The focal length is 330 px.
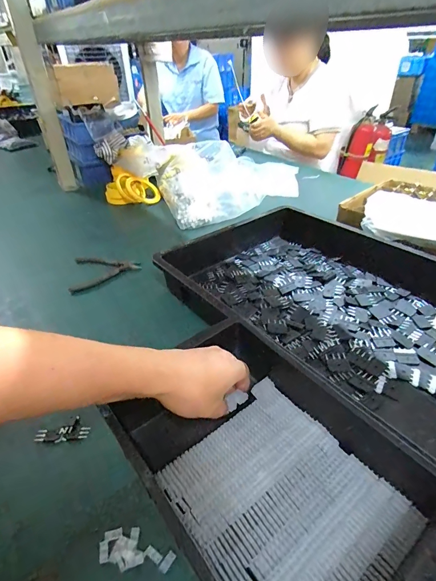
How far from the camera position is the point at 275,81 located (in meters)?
1.55

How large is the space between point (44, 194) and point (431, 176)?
1.58m

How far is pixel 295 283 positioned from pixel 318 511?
382 millimetres

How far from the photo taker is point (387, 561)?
0.904 feet

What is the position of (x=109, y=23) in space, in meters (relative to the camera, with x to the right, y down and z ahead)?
(-0.188, -0.463, 0.577)

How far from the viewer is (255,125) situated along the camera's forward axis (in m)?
1.38

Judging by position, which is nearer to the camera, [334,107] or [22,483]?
[22,483]

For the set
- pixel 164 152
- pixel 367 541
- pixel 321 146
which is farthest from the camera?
pixel 321 146

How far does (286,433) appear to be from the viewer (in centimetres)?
36.4

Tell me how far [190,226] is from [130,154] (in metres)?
0.35

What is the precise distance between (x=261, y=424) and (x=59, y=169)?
1238 mm

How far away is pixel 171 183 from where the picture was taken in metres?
1.02

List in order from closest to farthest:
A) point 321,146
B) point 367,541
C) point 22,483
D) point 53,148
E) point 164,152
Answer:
point 367,541 → point 22,483 → point 164,152 → point 53,148 → point 321,146

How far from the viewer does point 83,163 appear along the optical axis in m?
1.09

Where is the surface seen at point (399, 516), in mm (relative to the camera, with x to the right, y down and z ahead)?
(162, 203, 299)

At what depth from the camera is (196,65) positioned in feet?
6.64

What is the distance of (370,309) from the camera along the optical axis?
0.56 metres

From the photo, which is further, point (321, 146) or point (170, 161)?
point (321, 146)

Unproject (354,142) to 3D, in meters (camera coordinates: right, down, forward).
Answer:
(0.765, -0.825, 1.864)

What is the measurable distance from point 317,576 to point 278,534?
40 millimetres

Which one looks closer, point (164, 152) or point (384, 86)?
point (164, 152)

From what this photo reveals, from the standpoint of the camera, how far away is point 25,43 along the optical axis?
3.023 ft

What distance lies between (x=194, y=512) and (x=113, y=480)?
10.7cm
